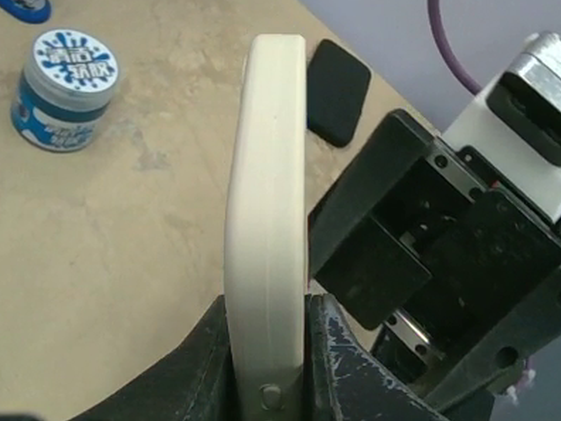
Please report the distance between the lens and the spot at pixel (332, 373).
Around 9.2 cm
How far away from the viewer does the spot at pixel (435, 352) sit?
Around 27.3 cm
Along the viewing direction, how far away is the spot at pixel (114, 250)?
Around 45.4 cm
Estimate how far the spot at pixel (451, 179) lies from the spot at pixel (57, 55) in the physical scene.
Around 30.3 cm
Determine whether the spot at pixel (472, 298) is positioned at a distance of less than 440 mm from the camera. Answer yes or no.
Yes
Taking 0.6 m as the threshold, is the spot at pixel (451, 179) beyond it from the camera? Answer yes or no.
No
